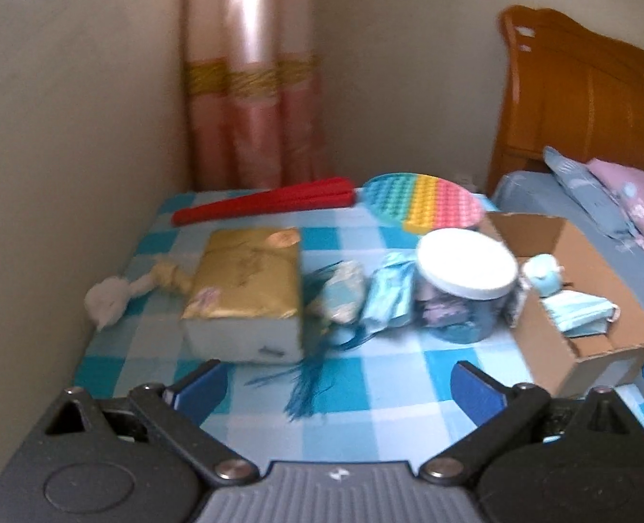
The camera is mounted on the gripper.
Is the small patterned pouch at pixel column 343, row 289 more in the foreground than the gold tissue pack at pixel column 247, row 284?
no

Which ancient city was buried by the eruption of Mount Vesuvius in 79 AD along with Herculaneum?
The city of Pompeii was buried by that eruption along with Herculaneum.

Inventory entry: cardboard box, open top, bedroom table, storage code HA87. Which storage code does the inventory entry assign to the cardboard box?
The storage code assigned to the cardboard box is HA87.

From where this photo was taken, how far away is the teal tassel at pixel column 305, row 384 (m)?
0.283 m

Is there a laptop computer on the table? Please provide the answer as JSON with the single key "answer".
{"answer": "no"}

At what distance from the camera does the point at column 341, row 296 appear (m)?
0.342 m

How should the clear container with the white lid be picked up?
Grip its sides and keep it upright.

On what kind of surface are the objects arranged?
The objects are arranged on a surface covered with a blue and white checked cloth.

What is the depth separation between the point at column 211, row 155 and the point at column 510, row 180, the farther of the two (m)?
0.373 m

